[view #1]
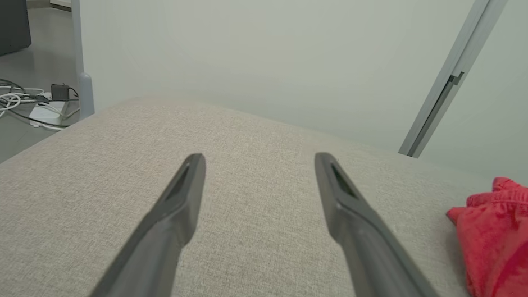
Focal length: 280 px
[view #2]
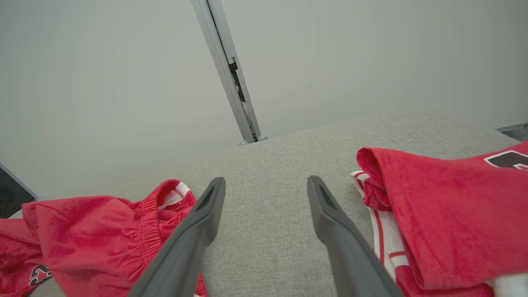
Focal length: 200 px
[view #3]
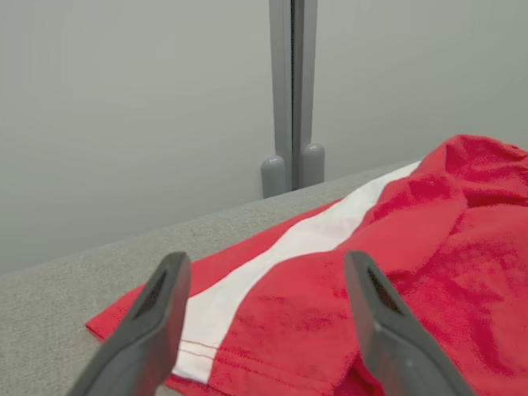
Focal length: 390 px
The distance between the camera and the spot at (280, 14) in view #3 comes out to 50.8 cm.
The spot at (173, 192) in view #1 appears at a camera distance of 8.5 cm.
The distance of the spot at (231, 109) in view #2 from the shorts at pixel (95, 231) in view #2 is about 52.9 cm.
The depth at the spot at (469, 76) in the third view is 67.2 cm.
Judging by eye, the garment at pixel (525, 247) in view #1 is 21.2 cm from the camera.
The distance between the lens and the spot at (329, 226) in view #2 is 7.8 cm.
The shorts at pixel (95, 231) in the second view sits 20.3 cm from the camera.
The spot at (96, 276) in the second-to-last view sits 18.6 cm from the camera.
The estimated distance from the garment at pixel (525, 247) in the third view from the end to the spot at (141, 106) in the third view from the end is 51.6 cm.
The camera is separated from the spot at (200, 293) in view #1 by 20.1 cm.
